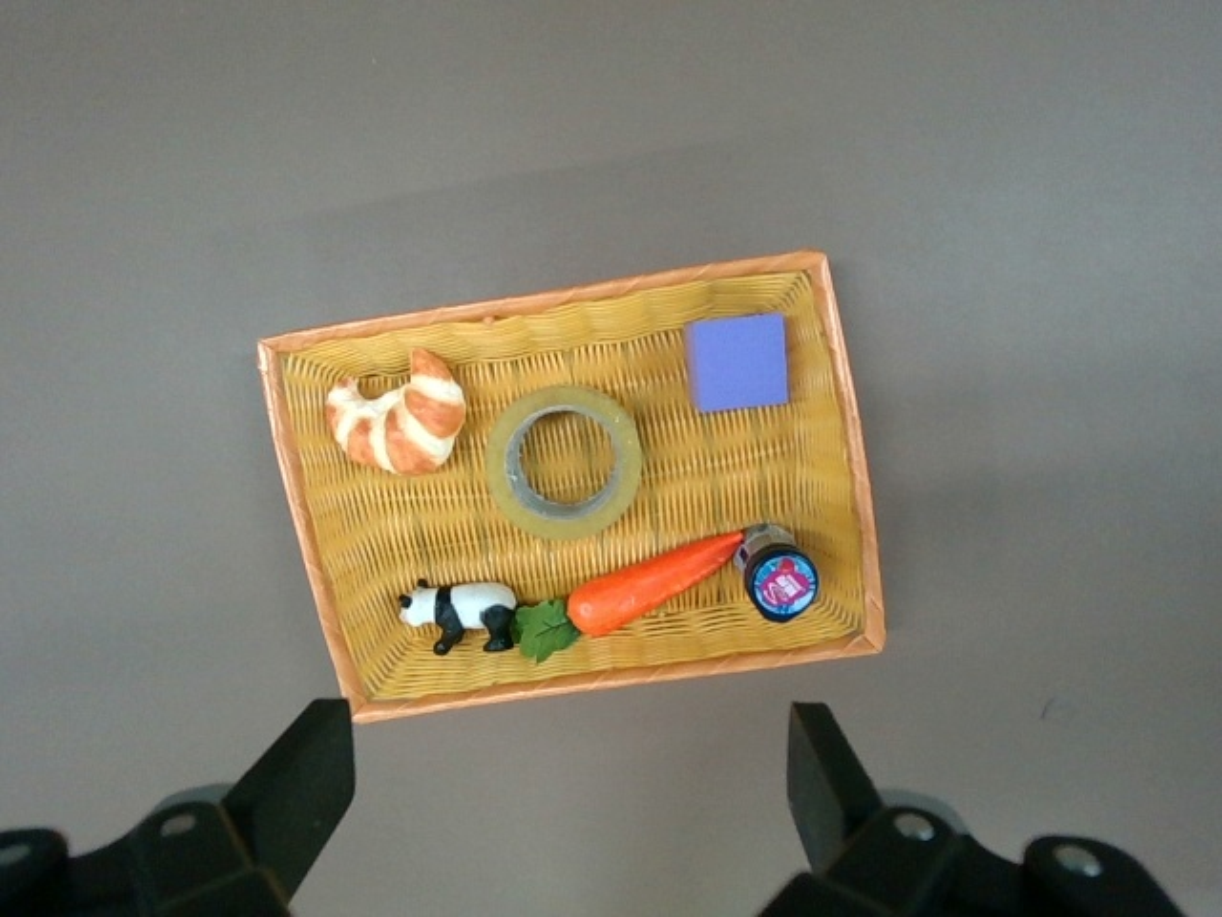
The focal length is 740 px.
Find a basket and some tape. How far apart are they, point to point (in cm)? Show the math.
Basket: at (787, 467), depth ≈ 56.1 cm
Tape: at (537, 514), depth ≈ 52.7 cm
Gap in the image plane ≈ 18.9 cm
Depth gap = 56.1 − 52.7 = 3.4 cm
Distance = √(gap in the image plane² + depth gap²) = √(18.9² + 3.4²) = 19.2 cm
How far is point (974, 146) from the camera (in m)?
0.536
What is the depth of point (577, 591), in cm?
55.8
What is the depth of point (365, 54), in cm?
53.6
